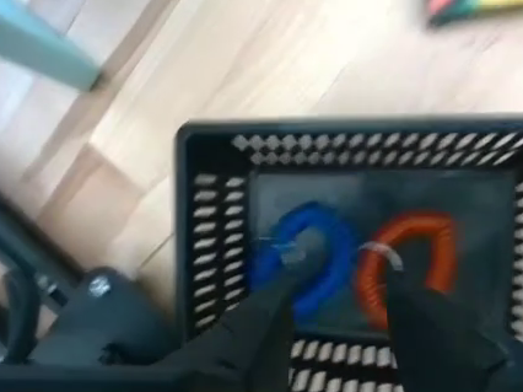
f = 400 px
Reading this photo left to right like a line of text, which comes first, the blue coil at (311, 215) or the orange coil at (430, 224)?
the blue coil

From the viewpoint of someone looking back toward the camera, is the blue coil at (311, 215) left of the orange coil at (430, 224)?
no

